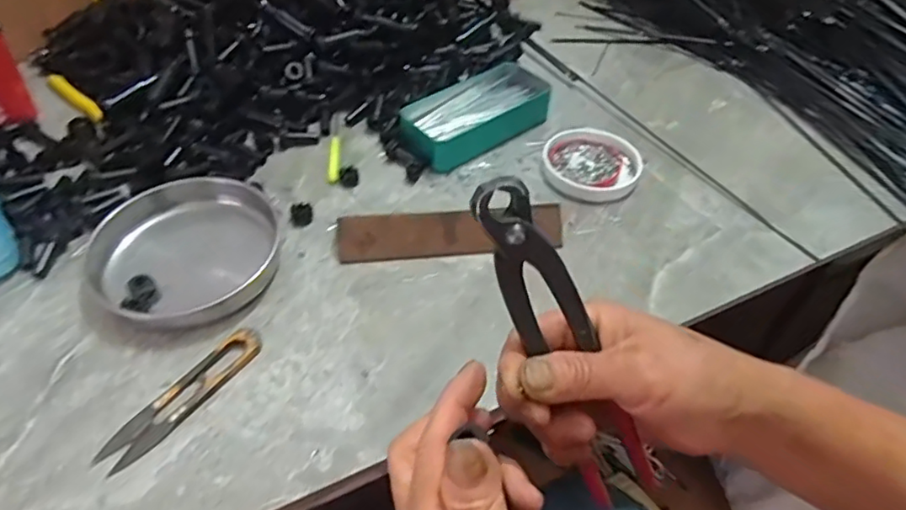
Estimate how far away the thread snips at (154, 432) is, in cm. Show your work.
Opposite edges: (94, 464), (253, 329)
Physical size ≈ 13.4 cm
Size in the image = sqrt((253 - 94)^2 + (464 - 329)^2) = 209 px
Focal length ≈ 600 px
Distance = focal length * physical size / size in the image = 600 * 13.4 / 209 = 38.5 cm
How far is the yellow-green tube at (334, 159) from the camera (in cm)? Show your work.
Opposite edges: (337, 135), (332, 183)
Physical size ≈ 4.5 cm
Size in the image = sqrt((337 - 332)^2 + (183 - 135)^2) = 48 px
Distance = focal length * physical size / size in the image = 600 * 4.5 / 48 = 56.2 cm
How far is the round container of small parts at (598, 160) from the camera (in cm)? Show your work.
Opposite edges: (541, 164), (643, 164)
Physical size ≈ 9.4 cm
Size in the image = 643 - 541 = 102 px
Distance = focal length * physical size / size in the image = 600 * 9.4 / 102 = 55.3 cm
